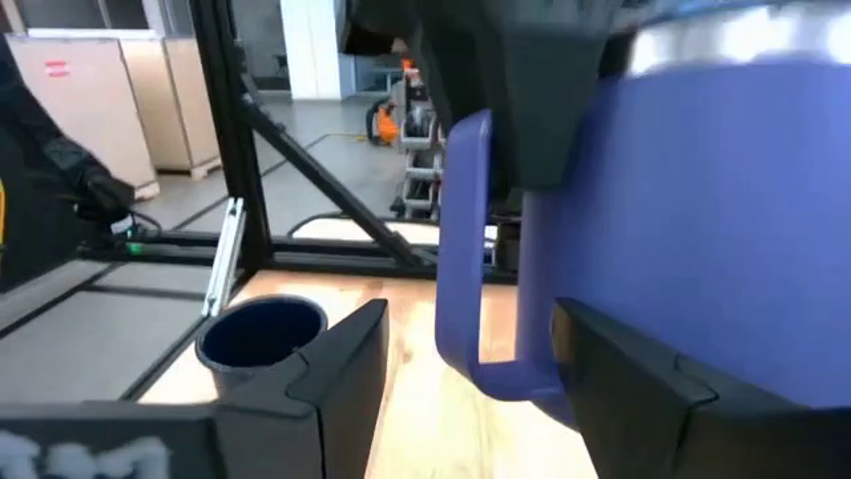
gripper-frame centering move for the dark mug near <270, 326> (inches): left by 5.9 / down by 5.9
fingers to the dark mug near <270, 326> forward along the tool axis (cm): 23.5
